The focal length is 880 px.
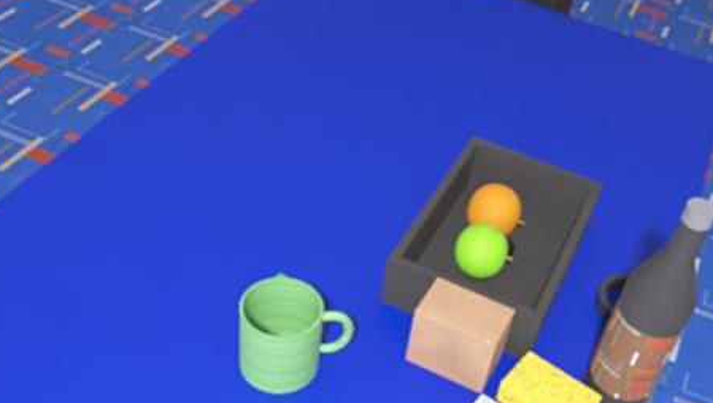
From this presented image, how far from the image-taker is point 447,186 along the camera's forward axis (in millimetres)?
1182

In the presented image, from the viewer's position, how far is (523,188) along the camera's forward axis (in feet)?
4.172

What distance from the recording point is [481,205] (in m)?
1.171

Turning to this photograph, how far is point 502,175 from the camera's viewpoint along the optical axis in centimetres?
127.6

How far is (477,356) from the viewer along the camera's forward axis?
3.213 ft

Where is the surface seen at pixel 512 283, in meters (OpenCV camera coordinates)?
(0.208, 0.109, 1.154)

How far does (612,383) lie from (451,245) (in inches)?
12.55

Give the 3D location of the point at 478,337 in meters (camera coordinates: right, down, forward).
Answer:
(0.136, 0.151, 0.962)

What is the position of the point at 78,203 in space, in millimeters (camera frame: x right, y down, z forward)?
(-367, 4, 1200)

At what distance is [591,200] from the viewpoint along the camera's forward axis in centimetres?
118.8

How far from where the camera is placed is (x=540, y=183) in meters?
1.253

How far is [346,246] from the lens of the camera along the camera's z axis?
1.183 meters

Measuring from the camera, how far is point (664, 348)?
3.000 feet
